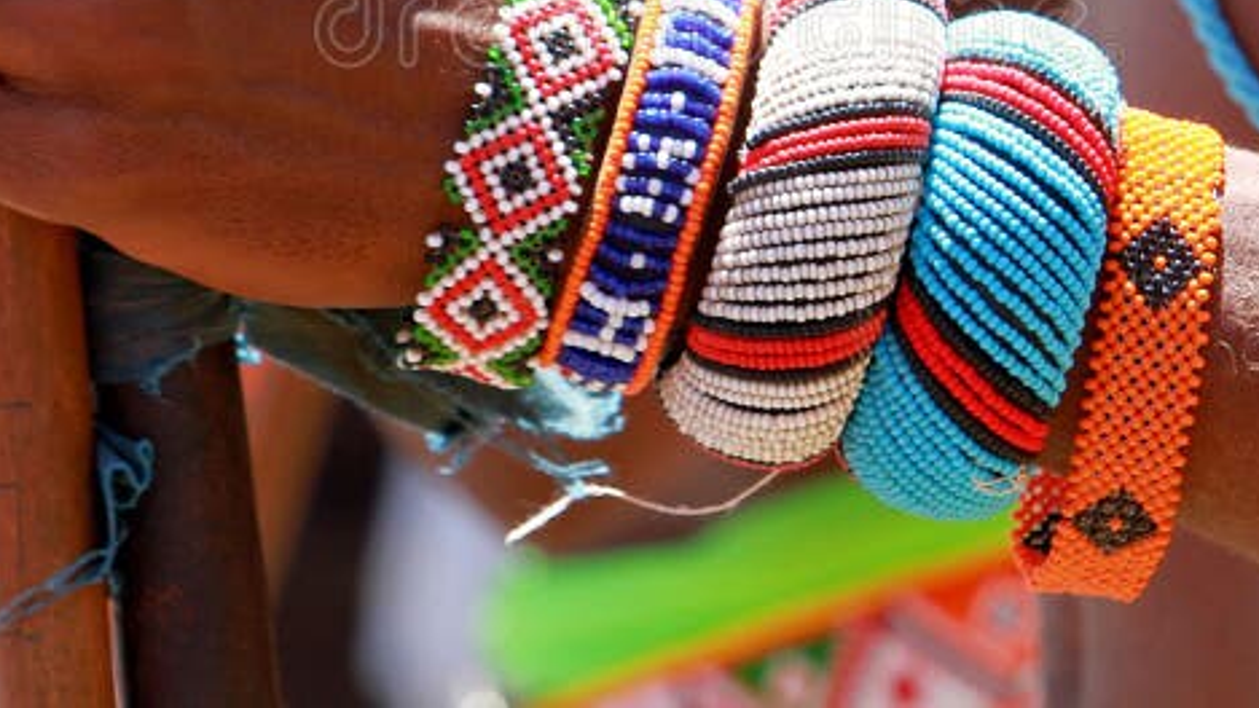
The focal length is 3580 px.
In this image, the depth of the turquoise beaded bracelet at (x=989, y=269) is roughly fifty-two centimetres.
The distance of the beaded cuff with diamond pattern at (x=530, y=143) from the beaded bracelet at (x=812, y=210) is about four centimetres.
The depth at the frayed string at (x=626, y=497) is fifty-six centimetres.
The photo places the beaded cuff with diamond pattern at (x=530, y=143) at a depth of fifty-two centimetres.
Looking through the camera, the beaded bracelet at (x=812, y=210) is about fifty-two centimetres away.
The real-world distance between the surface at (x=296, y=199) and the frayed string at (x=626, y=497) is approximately eight centimetres.
